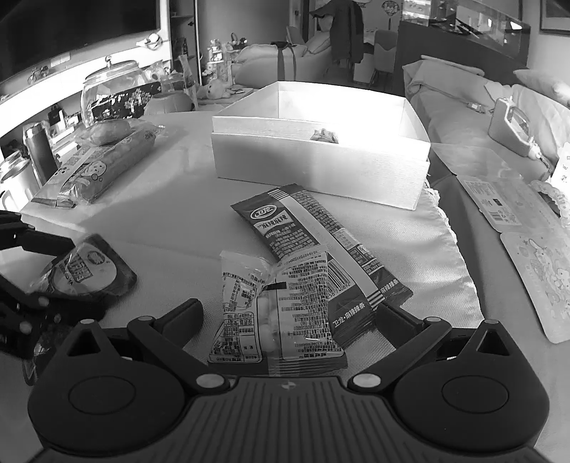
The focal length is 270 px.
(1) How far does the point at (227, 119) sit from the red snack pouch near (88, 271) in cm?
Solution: 16.9
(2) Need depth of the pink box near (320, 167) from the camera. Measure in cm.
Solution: 22.2
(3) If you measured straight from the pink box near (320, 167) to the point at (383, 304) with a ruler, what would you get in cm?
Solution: 14.1
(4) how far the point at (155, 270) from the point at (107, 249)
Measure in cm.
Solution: 4.2
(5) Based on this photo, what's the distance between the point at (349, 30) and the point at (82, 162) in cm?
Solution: 176.8
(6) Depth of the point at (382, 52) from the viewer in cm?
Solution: 219.1
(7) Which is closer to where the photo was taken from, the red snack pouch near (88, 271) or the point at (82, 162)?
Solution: red snack pouch near (88, 271)
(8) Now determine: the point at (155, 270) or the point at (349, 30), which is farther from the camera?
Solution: point at (349, 30)
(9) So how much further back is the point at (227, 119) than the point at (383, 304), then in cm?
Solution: 9.9
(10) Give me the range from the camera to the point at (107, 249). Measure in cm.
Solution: 16.3
